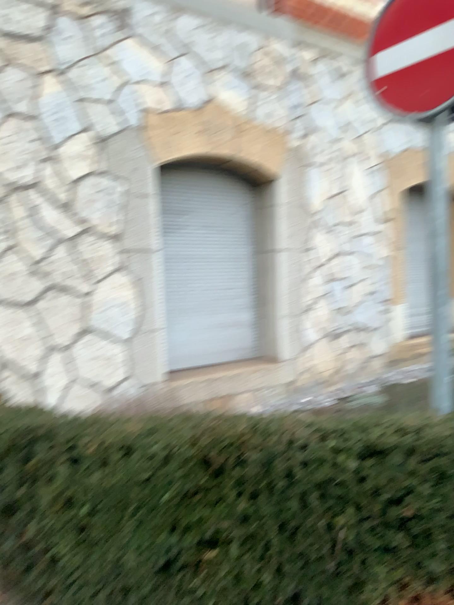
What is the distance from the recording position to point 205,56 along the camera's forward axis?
453 centimetres

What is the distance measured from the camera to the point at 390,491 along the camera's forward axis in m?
1.69

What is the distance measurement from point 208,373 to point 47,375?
5.41 ft

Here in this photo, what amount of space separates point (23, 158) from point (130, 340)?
63.8 inches

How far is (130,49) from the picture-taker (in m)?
4.05

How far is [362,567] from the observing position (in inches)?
65.4

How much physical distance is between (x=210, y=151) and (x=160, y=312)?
154cm

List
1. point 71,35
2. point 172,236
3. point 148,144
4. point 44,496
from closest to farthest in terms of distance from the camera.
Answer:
point 44,496
point 71,35
point 148,144
point 172,236

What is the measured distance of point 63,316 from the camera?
3732mm

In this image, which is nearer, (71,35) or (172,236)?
(71,35)

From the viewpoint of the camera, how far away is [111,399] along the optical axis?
3.94m

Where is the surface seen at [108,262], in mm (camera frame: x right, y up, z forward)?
(-928, 266, 3955)

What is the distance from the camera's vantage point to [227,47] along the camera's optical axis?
4695mm

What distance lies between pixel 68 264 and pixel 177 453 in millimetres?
2412

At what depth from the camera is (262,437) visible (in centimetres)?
181

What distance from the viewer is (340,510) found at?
1.65 meters

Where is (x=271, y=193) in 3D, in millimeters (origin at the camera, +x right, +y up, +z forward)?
(460, 1022, 4996)

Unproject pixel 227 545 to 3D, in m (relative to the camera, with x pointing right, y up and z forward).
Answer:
(0.00, -0.79, 1.58)

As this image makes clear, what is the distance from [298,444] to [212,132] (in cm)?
349

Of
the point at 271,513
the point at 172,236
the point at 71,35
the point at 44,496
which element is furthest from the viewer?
the point at 172,236

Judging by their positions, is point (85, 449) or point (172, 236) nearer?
point (85, 449)

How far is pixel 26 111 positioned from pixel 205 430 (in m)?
2.81

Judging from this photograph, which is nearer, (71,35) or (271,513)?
(271,513)
